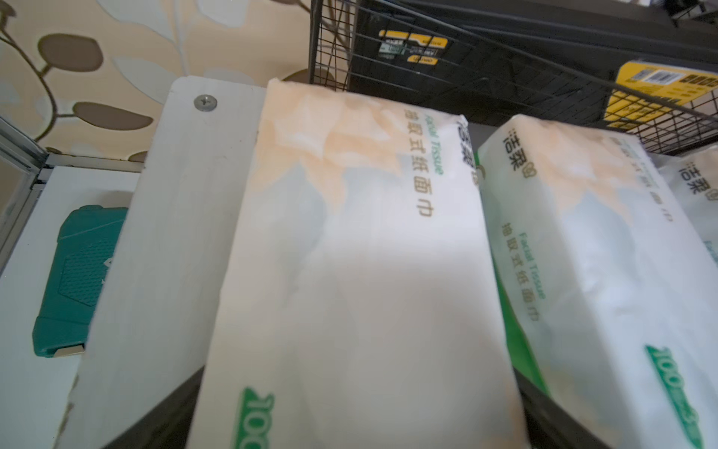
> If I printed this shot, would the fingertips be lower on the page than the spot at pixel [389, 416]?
No.
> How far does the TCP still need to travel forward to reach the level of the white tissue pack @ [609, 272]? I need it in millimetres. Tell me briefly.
The white tissue pack @ [609, 272]: 15mm.
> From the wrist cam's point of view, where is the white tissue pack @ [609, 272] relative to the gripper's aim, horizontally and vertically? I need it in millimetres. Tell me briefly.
Roughly 96mm to the right and 30mm up.
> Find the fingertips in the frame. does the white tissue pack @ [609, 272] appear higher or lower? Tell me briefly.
The white tissue pack @ [609, 272] is higher in the frame.
